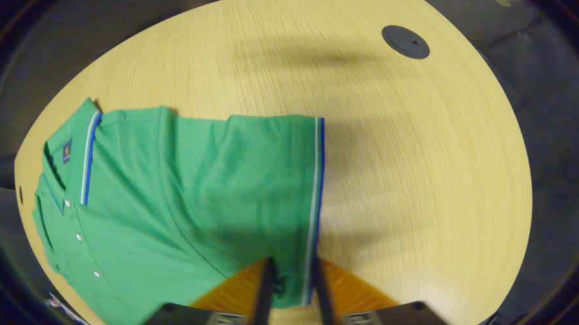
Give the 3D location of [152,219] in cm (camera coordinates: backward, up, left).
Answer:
(-13.3, -5.0, 10.8)

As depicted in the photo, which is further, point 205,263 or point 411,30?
point 411,30

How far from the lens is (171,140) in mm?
142

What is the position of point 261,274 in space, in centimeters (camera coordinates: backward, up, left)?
(-10.2, -7.2, 1.6)

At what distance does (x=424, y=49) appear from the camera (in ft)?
0.496

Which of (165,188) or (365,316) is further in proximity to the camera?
(165,188)

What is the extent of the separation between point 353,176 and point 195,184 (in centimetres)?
11.1

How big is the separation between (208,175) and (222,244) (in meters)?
0.057

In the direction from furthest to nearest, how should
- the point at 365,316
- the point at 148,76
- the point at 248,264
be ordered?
the point at 148,76 > the point at 248,264 > the point at 365,316

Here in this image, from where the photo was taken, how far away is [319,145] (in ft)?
0.460

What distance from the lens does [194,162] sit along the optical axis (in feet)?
0.461

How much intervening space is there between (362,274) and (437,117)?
15.6 centimetres

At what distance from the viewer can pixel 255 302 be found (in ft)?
0.238

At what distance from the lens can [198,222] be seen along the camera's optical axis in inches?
5.27

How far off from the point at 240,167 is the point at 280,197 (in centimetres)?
3.6

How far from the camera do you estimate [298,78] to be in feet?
0.480

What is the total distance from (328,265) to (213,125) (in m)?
0.134

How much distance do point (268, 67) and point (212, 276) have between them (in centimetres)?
18.9

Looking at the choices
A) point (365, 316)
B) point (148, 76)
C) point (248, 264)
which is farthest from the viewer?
point (148, 76)

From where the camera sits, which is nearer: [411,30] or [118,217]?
[118,217]

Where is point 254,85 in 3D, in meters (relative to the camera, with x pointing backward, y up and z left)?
(-0.146, 0.066, 0.026)

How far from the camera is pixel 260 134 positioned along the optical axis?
0.466ft

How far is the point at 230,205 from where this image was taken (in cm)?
13.6
